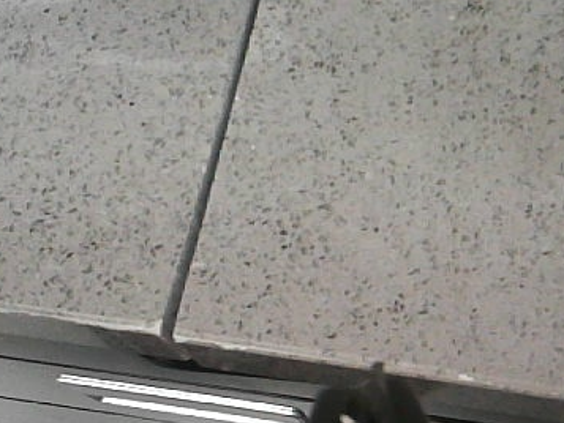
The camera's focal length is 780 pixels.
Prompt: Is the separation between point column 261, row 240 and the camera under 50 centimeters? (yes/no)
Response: Yes

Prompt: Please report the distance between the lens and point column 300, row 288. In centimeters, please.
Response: 25.7 centimeters

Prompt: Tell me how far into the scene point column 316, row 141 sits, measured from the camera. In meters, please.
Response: 0.279 meters

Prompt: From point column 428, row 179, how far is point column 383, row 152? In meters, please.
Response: 0.019 meters

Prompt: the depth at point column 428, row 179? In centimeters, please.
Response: 26.6 centimeters

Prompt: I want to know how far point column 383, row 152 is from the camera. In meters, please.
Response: 0.273 meters

